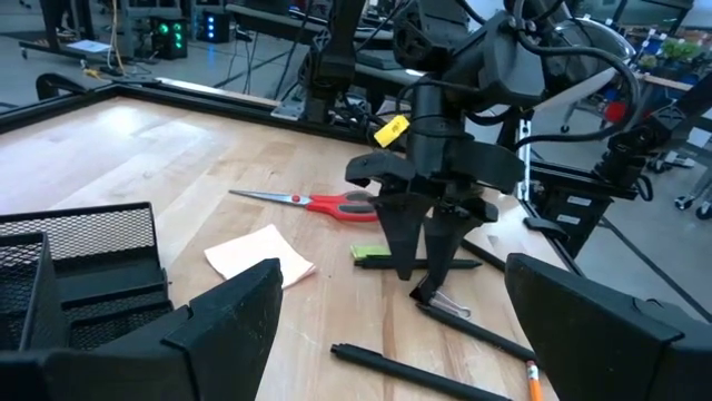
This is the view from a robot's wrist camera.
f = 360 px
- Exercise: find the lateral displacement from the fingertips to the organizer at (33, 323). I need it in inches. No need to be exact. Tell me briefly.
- Roughly 5 inches to the left.
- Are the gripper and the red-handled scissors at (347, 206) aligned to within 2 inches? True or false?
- false
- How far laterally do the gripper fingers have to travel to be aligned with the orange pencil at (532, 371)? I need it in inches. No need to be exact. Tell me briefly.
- Maybe 5 inches to the right.
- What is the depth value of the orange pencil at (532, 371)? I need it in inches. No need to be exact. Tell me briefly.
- The camera is 11 inches from the orange pencil at (532, 371).
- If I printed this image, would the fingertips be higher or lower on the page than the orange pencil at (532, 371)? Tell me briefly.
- In the image, the fingertips appear higher than the orange pencil at (532, 371).
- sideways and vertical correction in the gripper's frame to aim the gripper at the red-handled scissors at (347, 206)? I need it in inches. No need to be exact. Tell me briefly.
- It's 1 inch to the left and 4 inches down.
